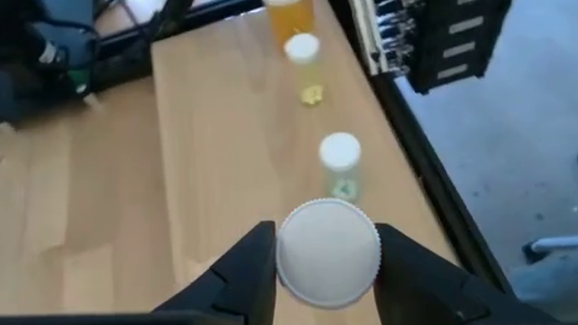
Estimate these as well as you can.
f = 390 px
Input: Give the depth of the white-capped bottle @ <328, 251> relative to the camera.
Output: The depth is 9.6 centimeters.
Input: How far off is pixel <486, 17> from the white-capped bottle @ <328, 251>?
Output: ~54.1 centimeters
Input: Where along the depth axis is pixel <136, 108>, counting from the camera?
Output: 45.4 centimeters.
